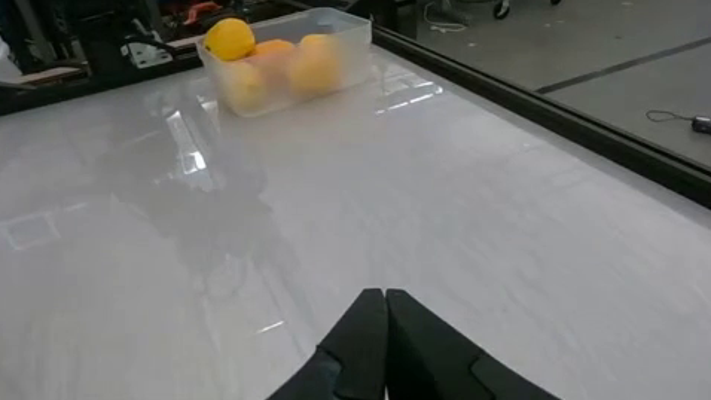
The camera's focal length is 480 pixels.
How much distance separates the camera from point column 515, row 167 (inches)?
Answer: About 16 inches.
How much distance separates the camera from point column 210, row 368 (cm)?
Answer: Somewhere near 26 centimeters.
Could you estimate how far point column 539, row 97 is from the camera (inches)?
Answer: That's 19 inches.
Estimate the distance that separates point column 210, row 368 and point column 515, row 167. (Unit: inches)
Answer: 11 inches or so.
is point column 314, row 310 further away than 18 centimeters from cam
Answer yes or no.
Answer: yes
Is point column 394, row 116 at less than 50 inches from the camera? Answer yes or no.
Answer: yes
